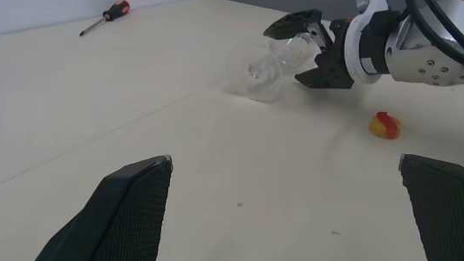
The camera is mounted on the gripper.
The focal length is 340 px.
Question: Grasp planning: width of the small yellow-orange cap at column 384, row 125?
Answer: 3.0 cm

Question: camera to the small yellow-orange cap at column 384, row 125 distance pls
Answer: 33.3 cm

